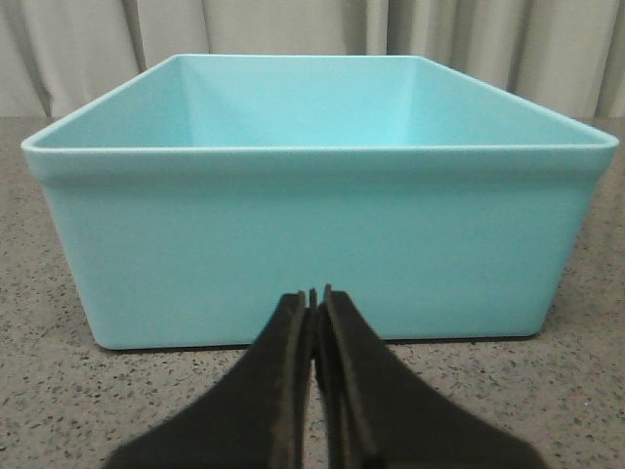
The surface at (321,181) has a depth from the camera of 0.19 metres.
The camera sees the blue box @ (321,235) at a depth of 0.20 metres.
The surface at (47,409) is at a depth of 0.20 metres.
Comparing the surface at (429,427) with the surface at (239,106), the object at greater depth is the surface at (239,106).
